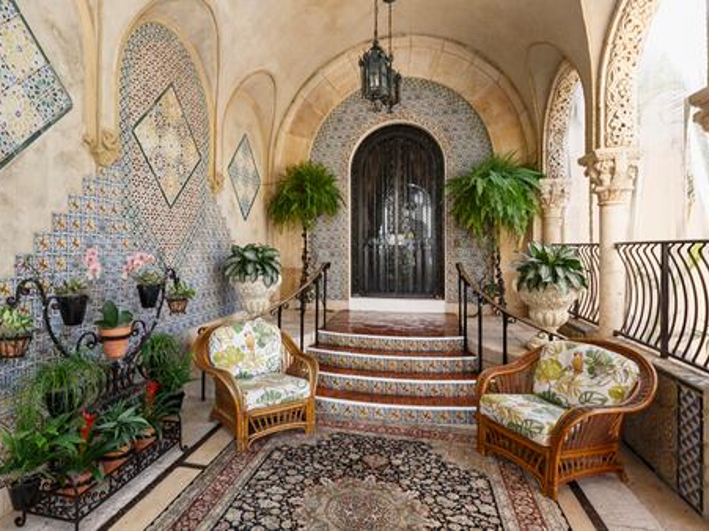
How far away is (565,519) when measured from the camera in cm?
257

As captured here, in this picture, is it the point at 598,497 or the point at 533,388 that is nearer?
the point at 598,497

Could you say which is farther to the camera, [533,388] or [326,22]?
[326,22]

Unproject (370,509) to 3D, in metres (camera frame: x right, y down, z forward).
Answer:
(0.08, 1.43, 2.59)

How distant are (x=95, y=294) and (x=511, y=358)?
383 centimetres

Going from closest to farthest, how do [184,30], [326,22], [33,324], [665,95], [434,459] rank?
1. [33,324]
2. [434,459]
3. [184,30]
4. [326,22]
5. [665,95]

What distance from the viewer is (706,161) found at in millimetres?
6887

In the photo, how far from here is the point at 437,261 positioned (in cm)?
705

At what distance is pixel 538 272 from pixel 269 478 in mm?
3024

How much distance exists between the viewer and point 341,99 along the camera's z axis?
6897mm

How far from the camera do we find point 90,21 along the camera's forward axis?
304 centimetres

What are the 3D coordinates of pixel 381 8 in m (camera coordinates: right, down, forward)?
(0.33, -3.33, 5.72)

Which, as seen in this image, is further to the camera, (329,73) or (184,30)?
(329,73)

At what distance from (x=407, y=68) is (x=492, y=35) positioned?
1324 millimetres

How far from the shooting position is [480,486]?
291 centimetres

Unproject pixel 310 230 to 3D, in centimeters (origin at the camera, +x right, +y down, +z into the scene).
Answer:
(-73, -57, 702)

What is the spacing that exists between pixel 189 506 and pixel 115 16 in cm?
348

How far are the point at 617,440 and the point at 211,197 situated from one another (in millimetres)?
4395

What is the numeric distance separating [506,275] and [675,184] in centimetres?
298

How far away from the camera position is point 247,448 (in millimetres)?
3335

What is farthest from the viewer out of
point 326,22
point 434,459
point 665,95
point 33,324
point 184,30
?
point 665,95

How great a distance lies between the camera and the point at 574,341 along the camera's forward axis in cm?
345

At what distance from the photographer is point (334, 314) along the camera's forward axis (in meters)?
6.49
